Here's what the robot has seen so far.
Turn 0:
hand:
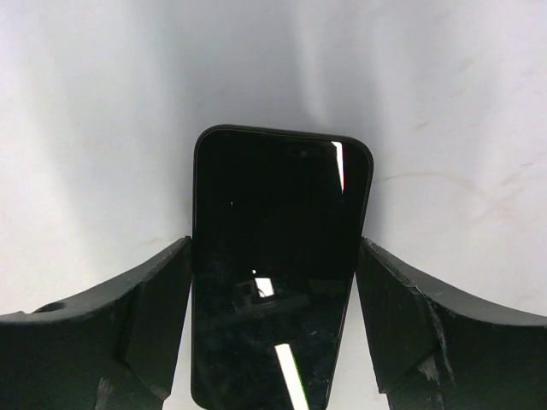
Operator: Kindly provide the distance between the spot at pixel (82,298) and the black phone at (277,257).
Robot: Roughly 7.9 centimetres
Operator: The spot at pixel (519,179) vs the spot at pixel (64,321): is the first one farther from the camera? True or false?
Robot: True
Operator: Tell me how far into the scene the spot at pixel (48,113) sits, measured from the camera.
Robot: Roughly 15.0 centimetres
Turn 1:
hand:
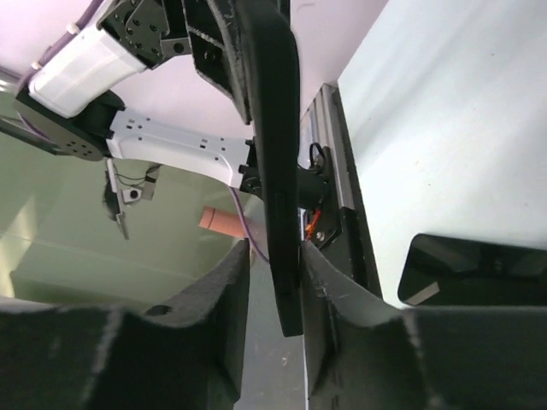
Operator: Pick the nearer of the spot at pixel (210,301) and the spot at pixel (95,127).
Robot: The spot at pixel (210,301)
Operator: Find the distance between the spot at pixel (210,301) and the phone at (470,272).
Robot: Roughly 25.2 centimetres
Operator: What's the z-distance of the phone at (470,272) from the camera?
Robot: Roughly 26.4 centimetres
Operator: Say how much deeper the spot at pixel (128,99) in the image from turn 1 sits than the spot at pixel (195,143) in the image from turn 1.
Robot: Roughly 30.7 centimetres
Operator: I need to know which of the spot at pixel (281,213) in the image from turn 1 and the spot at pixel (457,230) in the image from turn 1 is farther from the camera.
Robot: The spot at pixel (457,230) in the image from turn 1
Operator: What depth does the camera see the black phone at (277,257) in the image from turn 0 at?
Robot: Roughly 14.4 centimetres
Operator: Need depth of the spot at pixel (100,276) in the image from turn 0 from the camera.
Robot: Roughly 17.1 centimetres
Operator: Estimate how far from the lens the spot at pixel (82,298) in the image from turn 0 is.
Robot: Roughly 8.3 centimetres
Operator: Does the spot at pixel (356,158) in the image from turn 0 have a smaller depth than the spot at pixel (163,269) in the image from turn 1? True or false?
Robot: True
